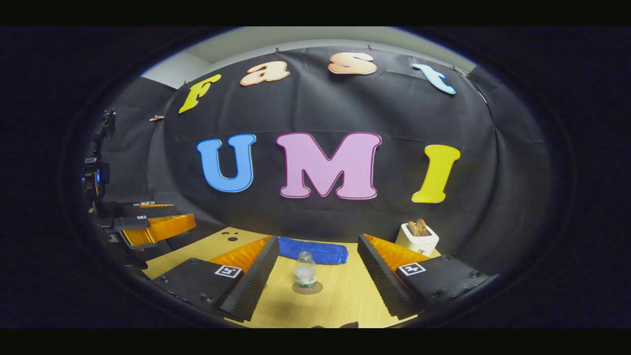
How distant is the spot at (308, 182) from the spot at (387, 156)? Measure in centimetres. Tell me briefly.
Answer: The spot at (387, 156) and the spot at (308, 182) are 35.5cm apart.
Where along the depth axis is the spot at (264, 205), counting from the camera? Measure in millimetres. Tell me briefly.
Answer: From the viewpoint of this photo, the spot at (264, 205) is 698mm away.
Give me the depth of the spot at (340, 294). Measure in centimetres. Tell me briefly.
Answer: The spot at (340, 294) appears at a camera distance of 39.5cm.
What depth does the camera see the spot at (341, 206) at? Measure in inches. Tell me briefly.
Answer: In camera coordinates, the spot at (341, 206) has a depth of 27.0in.
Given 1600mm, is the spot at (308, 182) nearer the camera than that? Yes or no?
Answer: Yes
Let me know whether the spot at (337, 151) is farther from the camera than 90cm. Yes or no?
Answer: No
